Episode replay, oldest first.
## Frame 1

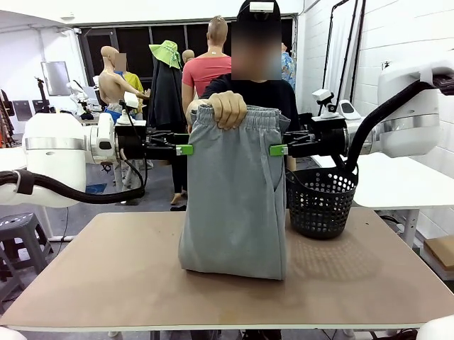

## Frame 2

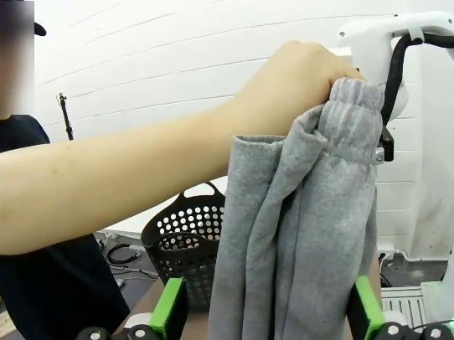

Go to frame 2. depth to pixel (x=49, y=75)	2.15 meters.
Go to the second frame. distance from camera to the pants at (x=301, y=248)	0.12 meters.
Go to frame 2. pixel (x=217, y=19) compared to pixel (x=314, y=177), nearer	Pixel (x=314, y=177).
